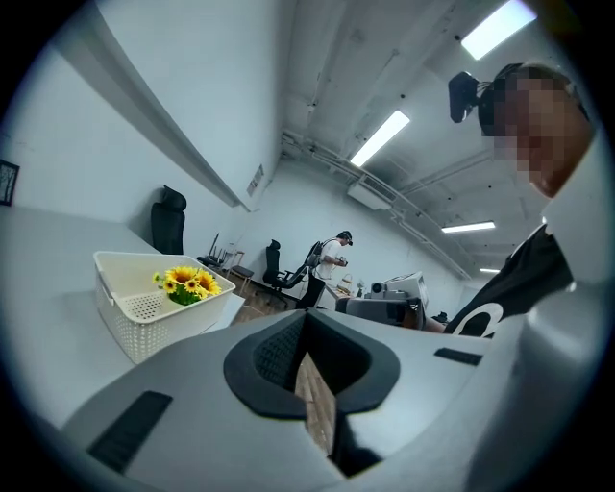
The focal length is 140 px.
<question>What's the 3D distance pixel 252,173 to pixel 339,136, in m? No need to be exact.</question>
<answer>About 1.6 m</answer>
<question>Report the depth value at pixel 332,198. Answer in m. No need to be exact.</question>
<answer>About 3.3 m</answer>
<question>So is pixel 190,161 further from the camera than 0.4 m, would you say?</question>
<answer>Yes</answer>
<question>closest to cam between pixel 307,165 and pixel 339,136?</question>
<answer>Pixel 339,136</answer>
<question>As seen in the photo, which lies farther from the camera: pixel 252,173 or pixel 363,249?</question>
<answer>Pixel 363,249</answer>
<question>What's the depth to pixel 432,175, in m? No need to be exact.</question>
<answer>About 2.0 m</answer>
